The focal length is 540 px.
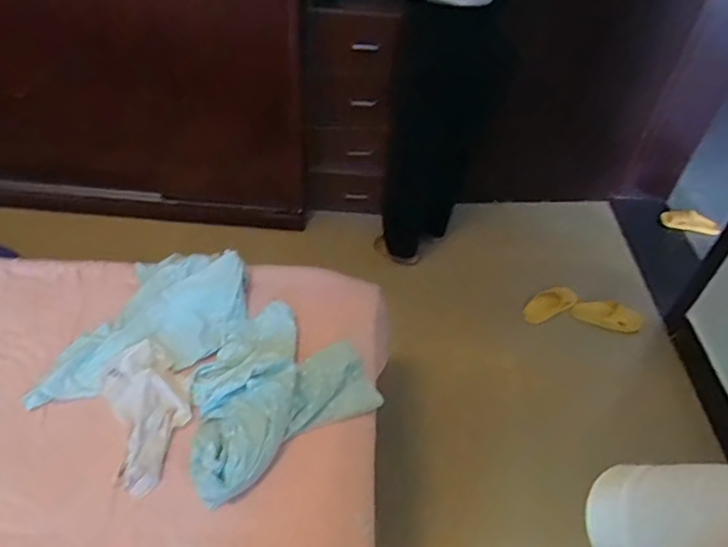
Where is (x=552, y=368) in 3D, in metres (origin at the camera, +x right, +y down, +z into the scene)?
(0.713, 0.360, 2.060)

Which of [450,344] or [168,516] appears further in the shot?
[450,344]

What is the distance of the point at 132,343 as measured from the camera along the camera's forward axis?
3.501 ft

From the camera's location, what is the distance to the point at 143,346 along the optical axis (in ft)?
3.48

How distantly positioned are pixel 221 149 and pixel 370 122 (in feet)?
2.06

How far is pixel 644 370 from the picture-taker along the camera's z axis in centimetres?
192.6

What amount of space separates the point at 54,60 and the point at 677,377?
2451mm

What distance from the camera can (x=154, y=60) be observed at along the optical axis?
1.98 m

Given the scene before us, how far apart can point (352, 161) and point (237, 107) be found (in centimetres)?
47.2

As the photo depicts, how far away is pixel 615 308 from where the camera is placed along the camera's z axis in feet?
6.23

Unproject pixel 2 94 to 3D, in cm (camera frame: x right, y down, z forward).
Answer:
(-130.0, -64.3, 195.4)

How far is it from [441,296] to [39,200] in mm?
1637

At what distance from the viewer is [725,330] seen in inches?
62.07

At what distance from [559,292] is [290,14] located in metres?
1.32

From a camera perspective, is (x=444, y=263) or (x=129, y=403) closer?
(x=129, y=403)

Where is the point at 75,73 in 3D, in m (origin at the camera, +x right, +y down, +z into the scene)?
(-1.046, -0.724, 1.969)

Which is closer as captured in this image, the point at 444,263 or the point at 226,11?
the point at 226,11

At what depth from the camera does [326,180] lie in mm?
2181

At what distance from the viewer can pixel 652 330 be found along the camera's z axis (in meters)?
1.87

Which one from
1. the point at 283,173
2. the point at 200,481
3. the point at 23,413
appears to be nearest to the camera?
the point at 200,481

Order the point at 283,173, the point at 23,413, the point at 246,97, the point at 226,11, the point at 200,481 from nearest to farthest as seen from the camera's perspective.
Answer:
1. the point at 200,481
2. the point at 23,413
3. the point at 226,11
4. the point at 246,97
5. the point at 283,173

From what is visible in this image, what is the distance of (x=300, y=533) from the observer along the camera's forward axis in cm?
86.9

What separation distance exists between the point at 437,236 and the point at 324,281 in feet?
3.32
